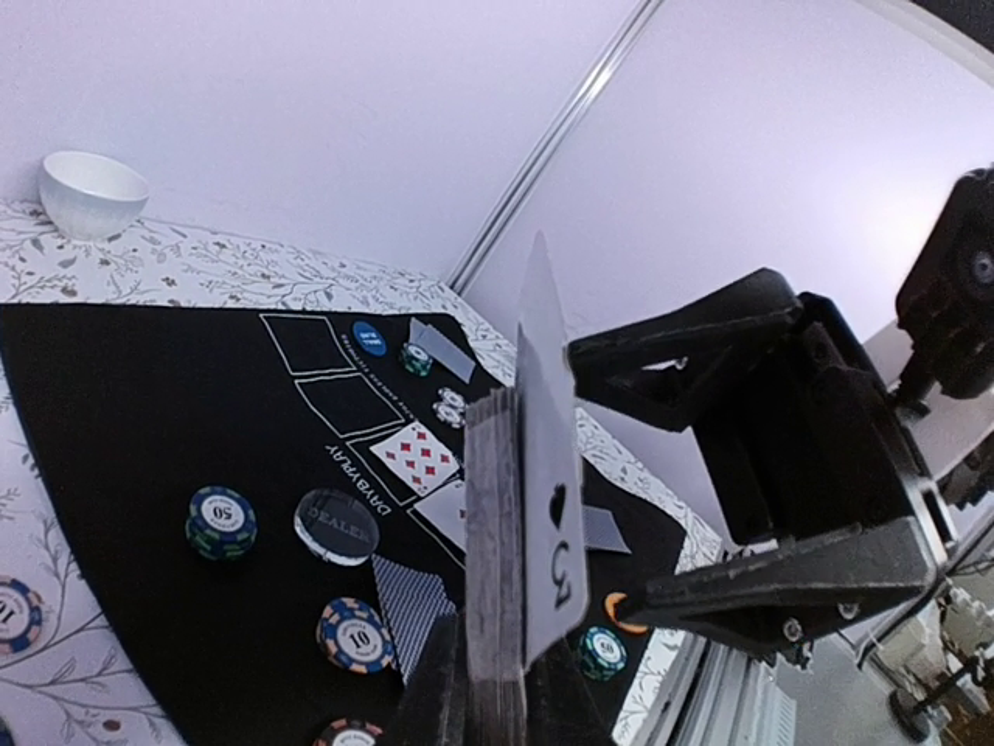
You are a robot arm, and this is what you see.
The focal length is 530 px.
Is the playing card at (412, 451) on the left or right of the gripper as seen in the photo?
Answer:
Left!
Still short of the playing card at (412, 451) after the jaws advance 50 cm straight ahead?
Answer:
No.
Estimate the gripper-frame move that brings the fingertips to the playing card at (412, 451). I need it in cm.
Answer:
Move 7.4 cm left, 18.4 cm down and 32.8 cm forward.
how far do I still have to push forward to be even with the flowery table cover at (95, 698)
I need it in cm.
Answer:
1.3 cm along the approach axis.
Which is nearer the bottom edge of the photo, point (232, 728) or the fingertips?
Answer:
Point (232, 728) is closer to the bottom edge than the fingertips.
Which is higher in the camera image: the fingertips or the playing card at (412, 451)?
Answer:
The playing card at (412, 451) is higher in the camera image.
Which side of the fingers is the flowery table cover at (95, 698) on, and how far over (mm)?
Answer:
Approximately 173 mm left.
